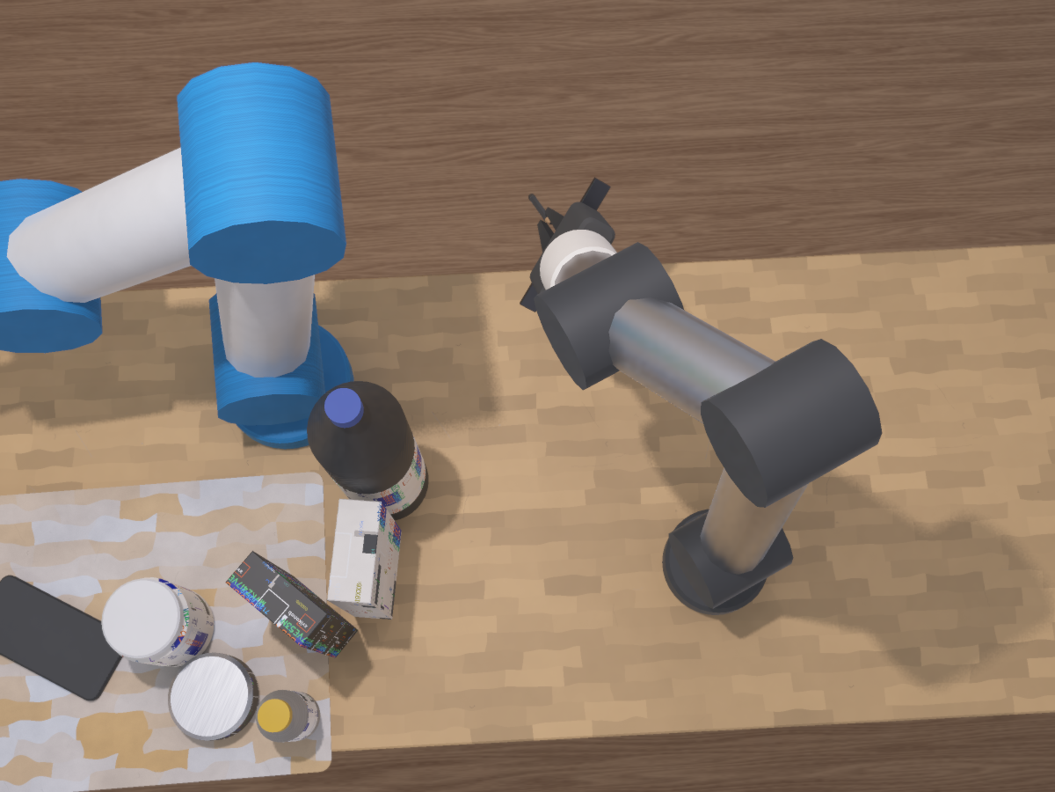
Input: Camera distance of the box @ 364,560? A rough figure will do.
Output: ~1071 millimetres
Input: Using depth, how far is the spot at 127,766 from the spot at 387,504? A rough figure will do.
Output: ~376 millimetres
Input: The can @ 213,696 — depth? A rough figure will do.
Output: ~1170 millimetres
Input: Who's closer to the camera, the spot at 127,634 or the spot at 697,416?
Output: The spot at 697,416
Input: Need depth of the bottle @ 287,715 from the camera. A rough figure will do.
Output: ~1092 millimetres
Input: Depth estimate for the spot at 387,504, please. A rough figure will do.
Output: ~1165 millimetres
Input: how far away is the spot at 151,645 from the camera in this shot
A rough figure will do.
Output: ~1103 millimetres
Input: Distance, the can @ 213,696 to the box @ 364,560? A rough figure will do.
Output: ~243 millimetres
